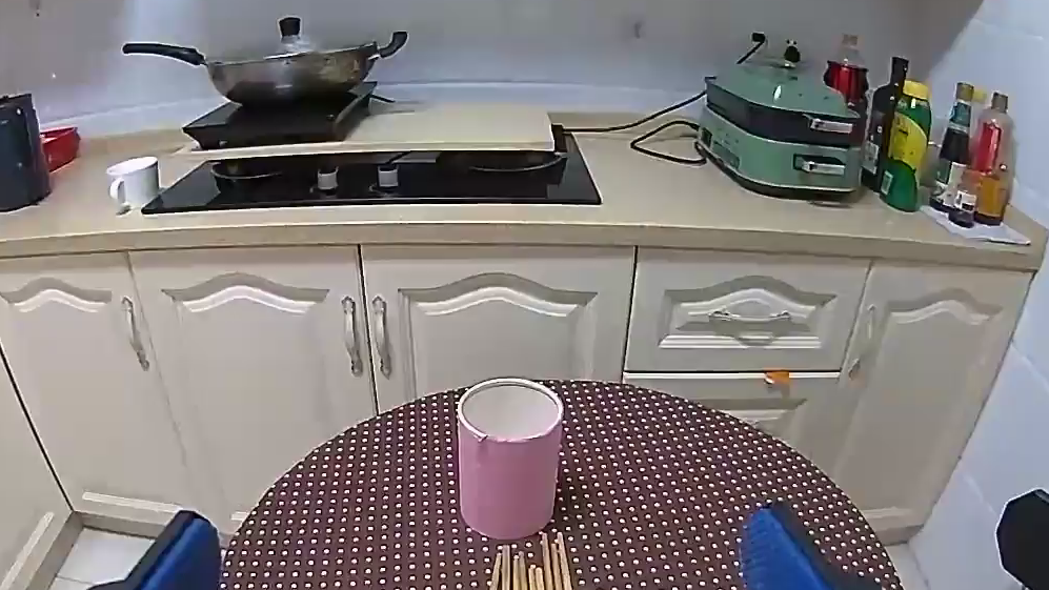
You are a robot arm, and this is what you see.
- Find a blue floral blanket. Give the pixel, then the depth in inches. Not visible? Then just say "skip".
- skip
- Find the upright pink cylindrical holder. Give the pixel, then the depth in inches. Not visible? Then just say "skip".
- (511, 456), 18 inches
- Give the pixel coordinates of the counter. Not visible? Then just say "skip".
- (688, 211)
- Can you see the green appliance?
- Yes
